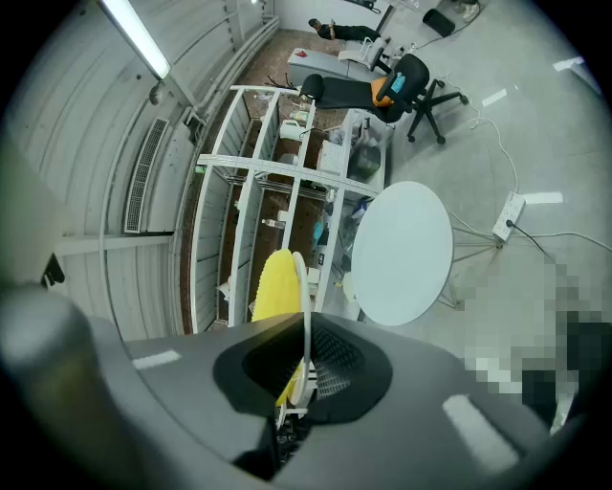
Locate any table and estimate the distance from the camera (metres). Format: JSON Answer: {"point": [402, 254], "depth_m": 0.41}
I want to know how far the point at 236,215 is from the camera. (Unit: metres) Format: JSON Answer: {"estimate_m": 1.27}
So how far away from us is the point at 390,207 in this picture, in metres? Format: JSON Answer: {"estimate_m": 0.48}
